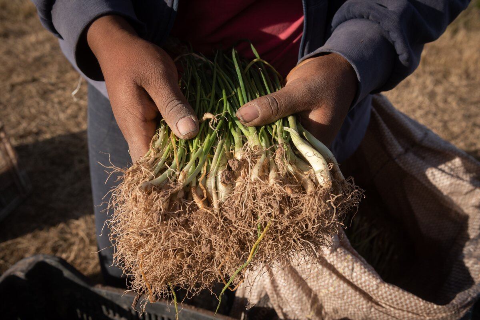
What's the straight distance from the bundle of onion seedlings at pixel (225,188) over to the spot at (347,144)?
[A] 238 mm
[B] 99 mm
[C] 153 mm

[A] 238 mm

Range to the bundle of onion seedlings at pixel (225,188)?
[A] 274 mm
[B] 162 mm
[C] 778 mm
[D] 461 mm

[D] 461 mm

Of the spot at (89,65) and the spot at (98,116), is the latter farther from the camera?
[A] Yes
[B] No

[A] Yes

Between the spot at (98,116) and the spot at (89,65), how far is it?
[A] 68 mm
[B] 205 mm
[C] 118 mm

[C] 118 mm

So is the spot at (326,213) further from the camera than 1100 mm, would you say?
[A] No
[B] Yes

[A] No

